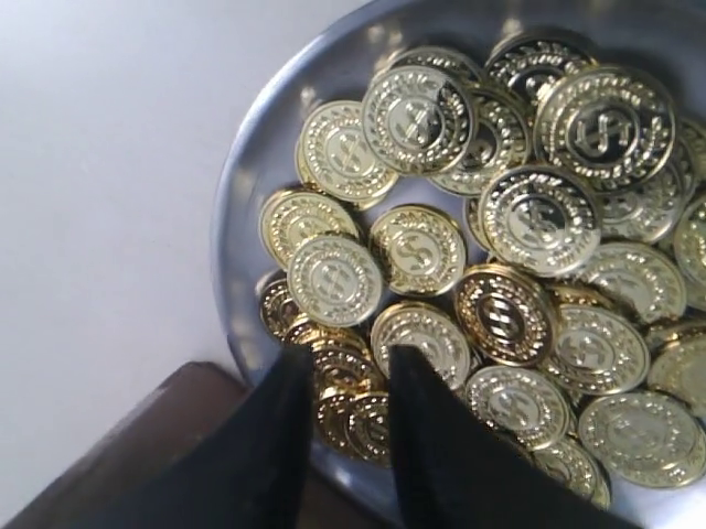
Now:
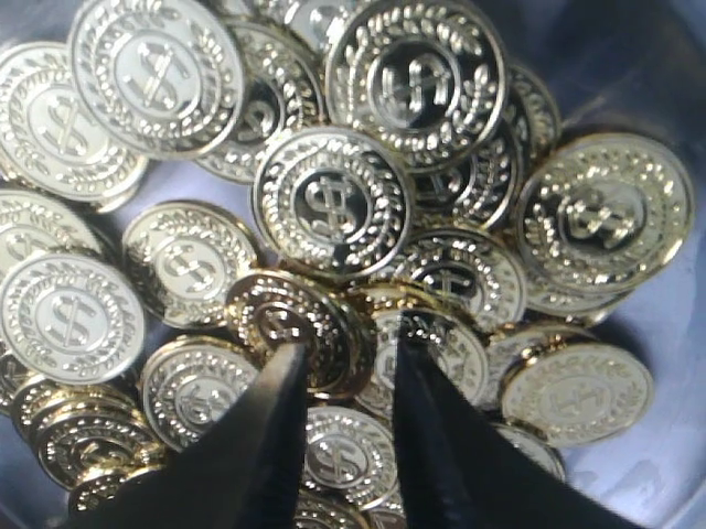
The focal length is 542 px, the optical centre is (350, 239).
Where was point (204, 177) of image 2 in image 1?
[432, 189]
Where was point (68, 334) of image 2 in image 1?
[331, 291]
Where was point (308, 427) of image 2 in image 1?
[493, 379]
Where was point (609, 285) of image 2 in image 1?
out of view
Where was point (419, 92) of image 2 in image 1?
[606, 137]
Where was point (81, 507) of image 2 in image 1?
[320, 415]
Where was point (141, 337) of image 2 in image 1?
[378, 298]
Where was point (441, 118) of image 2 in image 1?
[624, 155]
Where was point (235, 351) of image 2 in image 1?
[443, 314]
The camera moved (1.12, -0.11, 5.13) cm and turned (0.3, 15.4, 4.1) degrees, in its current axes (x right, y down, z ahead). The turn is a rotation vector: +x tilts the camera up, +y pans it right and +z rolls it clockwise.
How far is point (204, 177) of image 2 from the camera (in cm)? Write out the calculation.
Match in image 1: (432, 189)
Lens distortion: small
Without the rotation = (432, 189) rotated by (-0.3, -15.4, -4.1) degrees = (282, 192)
Disparity in x = 282 - 204 = 78 px
Pixels from centre = 282 - 350 = -68 px
Depth = (focal length * move right - pixels from centre * move ahead) / disparity = (542 * 1.12 - (-68) * 5.13) / 78 = (607.04 - (-348.84)) / 78 = 955.88 / 78 = 12.3 cm
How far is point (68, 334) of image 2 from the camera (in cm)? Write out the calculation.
Match in image 1: (331, 291)
Lens distortion: small
Without the rotation = (331, 291) rotated by (-0.3, -15.4, -4.1) degrees = (184, 303)
Disparity in x = 184 - 68 = 116 px
Pixels from centre = 184 - 350 = -166 px
Depth = (focal length * move right - pixels from centre * move ahead) / disparity = (542 * 1.12 - (-166) * 5.13) / 116 = (607.04 - (-851.58)) / 116 = 1458.62 / 116 = 12.6 cm
